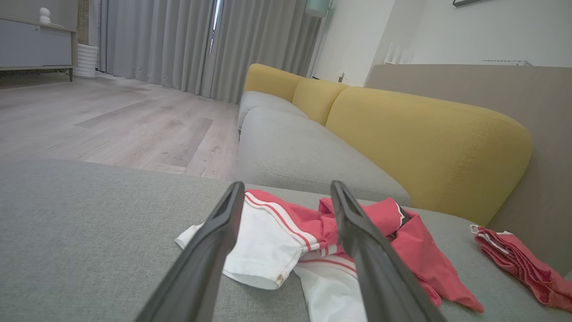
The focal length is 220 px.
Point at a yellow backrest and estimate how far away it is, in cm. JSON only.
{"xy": [452, 148], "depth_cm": 69.5}
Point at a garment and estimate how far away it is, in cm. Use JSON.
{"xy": [503, 247], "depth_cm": 36.3}
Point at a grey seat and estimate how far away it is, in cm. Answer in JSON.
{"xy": [295, 157], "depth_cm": 68.9}
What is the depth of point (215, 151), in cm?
147.0
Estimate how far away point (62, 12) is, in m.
2.075
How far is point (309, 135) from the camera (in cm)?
100.0
